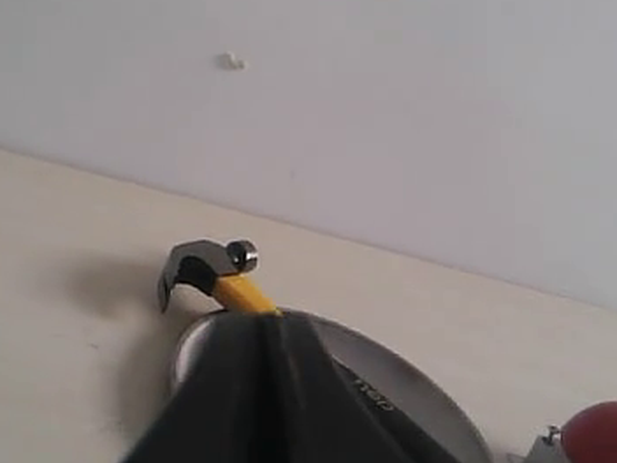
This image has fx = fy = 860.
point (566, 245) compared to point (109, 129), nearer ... point (109, 129)
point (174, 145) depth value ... 69.5 cm
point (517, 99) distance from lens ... 73.7 cm
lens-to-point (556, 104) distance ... 74.8 cm
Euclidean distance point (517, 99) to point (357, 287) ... 21.1 cm
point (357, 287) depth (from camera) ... 70.5 cm
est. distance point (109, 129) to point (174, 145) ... 5.4 cm
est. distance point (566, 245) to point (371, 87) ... 26.5 cm
